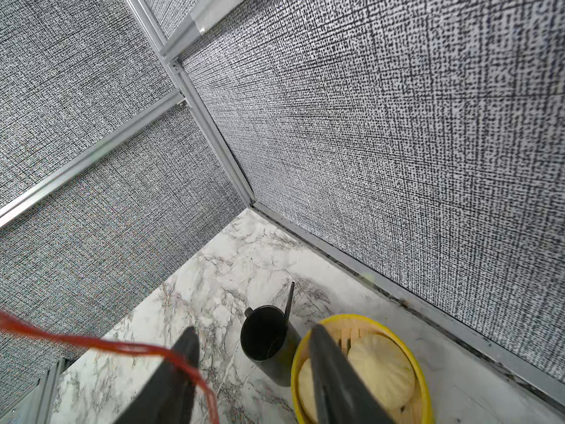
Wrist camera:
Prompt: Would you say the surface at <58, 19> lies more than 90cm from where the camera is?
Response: No

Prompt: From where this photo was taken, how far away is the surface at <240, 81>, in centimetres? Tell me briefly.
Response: From the lens, the surface at <240, 81> is about 44.4cm away.

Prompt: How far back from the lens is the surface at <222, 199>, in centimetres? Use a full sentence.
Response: Along the camera's viewing axis, the surface at <222, 199> is 82.8cm out.

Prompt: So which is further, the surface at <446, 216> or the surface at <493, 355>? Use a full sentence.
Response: From the camera's viewpoint, the farther of the surface at <446, 216> and the surface at <493, 355> is the surface at <493, 355>.

